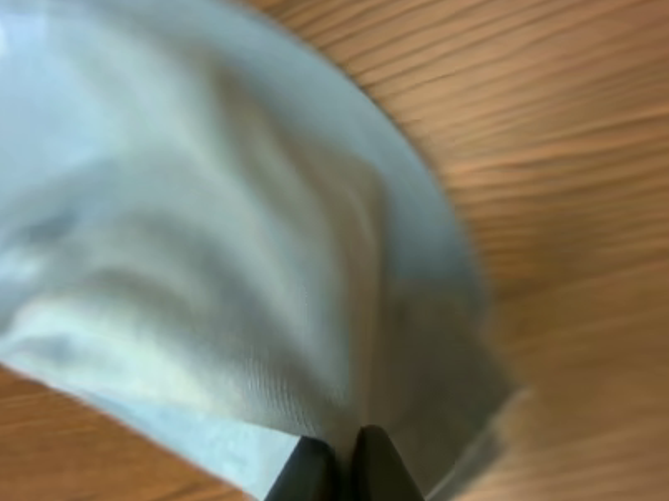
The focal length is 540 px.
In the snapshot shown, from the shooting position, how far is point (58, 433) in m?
0.380

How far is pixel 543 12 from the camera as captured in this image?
277 mm

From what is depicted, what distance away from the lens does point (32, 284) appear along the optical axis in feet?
1.029

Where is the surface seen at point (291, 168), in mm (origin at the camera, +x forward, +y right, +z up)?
(286, -23, 43)

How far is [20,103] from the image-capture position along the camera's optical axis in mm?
325

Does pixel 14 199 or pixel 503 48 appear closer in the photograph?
pixel 503 48

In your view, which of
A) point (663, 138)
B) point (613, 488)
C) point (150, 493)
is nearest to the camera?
point (663, 138)

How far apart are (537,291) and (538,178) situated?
62 mm

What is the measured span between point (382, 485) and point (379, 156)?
0.251 m

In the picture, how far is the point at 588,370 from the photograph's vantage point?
0.962ft

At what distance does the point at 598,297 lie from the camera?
28.7 centimetres

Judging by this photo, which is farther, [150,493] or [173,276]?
[150,493]

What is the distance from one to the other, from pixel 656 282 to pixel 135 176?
28.8cm

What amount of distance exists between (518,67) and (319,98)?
10.8cm

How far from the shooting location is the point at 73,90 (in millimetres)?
313

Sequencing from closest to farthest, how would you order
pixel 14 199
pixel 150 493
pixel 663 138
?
pixel 663 138 < pixel 14 199 < pixel 150 493

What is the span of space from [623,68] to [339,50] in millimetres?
149

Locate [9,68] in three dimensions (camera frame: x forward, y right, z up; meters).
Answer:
(0.324, -0.195, 0.109)

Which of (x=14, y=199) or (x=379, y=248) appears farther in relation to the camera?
(x=14, y=199)

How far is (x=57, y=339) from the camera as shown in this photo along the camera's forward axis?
0.293 metres

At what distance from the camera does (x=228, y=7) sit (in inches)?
12.24

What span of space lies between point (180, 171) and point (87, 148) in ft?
0.222

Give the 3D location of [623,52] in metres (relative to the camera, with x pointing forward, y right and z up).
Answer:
(0.270, 0.147, 0.101)
